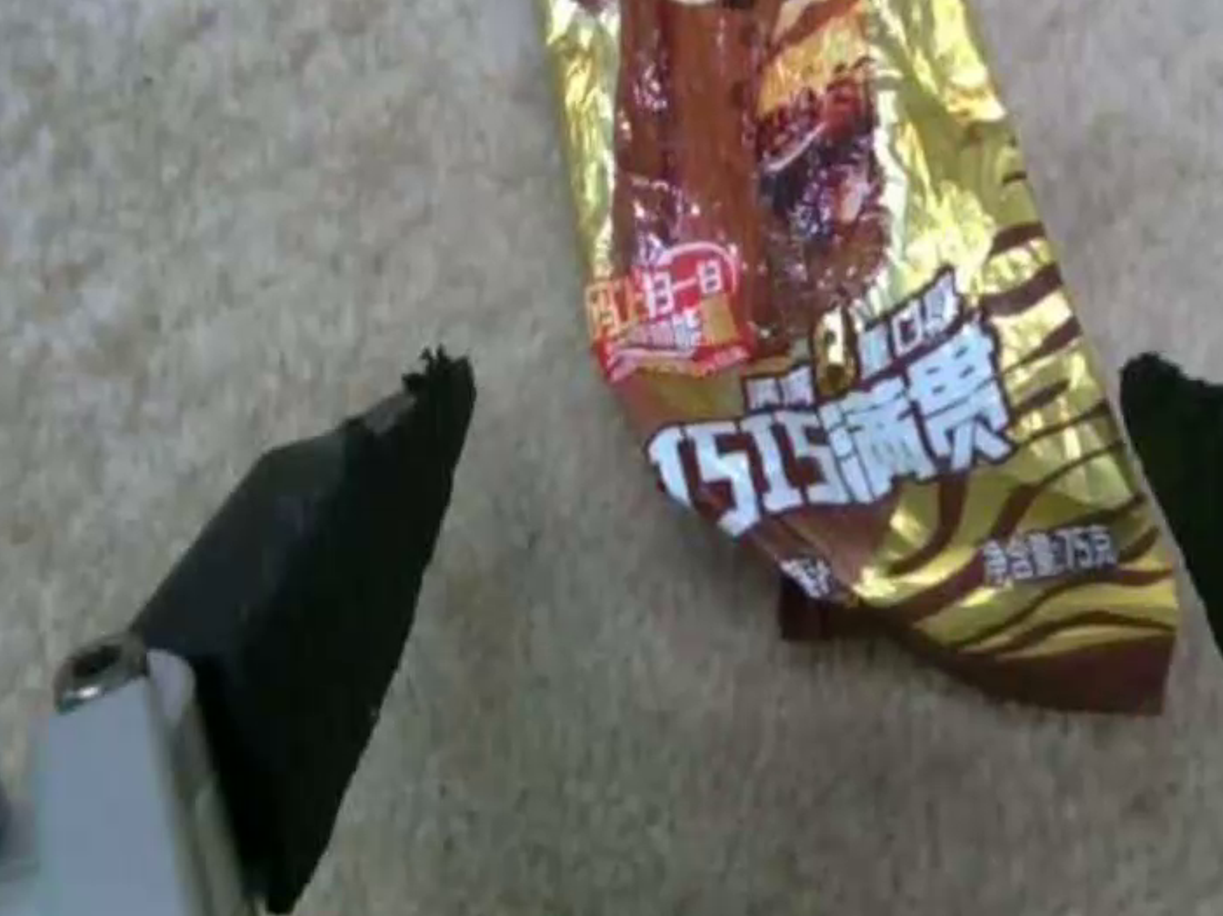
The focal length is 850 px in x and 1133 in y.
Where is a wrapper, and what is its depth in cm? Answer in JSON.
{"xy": [834, 330], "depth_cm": 13.5}
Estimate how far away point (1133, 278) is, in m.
0.158
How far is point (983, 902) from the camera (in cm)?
12.7
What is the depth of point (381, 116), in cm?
15.8
